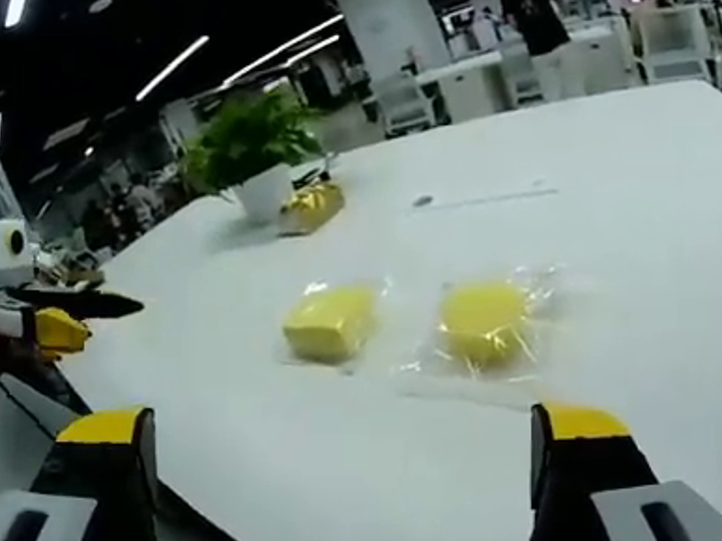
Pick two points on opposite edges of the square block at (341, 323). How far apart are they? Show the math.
Physical size ≈ 10.1 cm
Edges: (283, 323), (373, 323)
Size in pixels = 373 - 283 = 90 px
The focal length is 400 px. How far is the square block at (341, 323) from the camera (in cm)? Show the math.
Depth = focal length · physical size / size in pixels = 400 · 10.1 / 90 = 44.9 cm
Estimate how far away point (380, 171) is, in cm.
103.7
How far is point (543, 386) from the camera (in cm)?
26.7
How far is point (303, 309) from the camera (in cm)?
45.7
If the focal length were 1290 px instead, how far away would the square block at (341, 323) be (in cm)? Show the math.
Depth = focal length · physical size / size in pixels = 1290 · 10.1 / 90 = 144.8 cm
